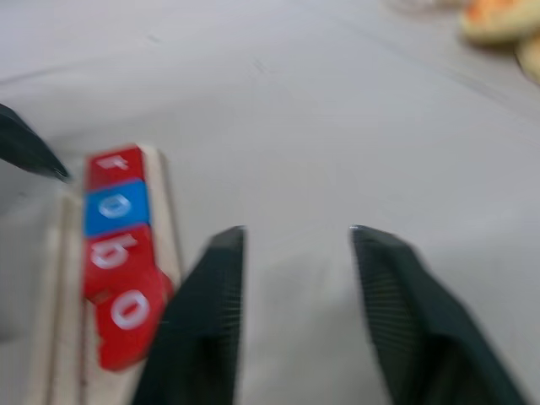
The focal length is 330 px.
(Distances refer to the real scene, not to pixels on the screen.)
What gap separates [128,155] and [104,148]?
0.035 meters

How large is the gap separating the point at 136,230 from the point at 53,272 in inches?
1.74

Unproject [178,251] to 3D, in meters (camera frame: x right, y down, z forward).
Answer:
(-0.042, 0.023, 0.161)

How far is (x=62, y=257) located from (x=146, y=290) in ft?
0.180

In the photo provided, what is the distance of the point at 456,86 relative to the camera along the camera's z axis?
228 millimetres

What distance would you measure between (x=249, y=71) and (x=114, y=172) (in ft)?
0.457

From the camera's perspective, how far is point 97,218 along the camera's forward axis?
0.167 m

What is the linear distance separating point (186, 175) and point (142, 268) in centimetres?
6.9

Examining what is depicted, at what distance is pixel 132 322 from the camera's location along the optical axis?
130 millimetres

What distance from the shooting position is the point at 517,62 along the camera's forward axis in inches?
9.32

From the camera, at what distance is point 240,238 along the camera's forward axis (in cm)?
8.9

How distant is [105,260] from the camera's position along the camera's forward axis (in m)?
0.150

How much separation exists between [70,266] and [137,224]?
3.6 cm

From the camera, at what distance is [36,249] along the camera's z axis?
17.0cm

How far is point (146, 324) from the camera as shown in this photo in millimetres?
129

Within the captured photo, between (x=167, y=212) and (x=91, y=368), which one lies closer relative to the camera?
(x=91, y=368)

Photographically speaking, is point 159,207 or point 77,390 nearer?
point 77,390

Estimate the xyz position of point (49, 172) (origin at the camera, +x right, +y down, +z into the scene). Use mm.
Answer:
(-101, -14, 154)

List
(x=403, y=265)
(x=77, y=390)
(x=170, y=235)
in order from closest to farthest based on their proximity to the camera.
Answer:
(x=403, y=265) → (x=77, y=390) → (x=170, y=235)

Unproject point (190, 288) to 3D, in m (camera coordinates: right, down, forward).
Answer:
(-0.015, 0.017, 0.067)

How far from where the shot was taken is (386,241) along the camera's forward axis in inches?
3.11

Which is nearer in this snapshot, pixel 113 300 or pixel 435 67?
pixel 113 300

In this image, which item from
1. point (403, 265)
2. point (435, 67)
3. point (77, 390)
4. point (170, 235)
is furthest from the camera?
point (435, 67)
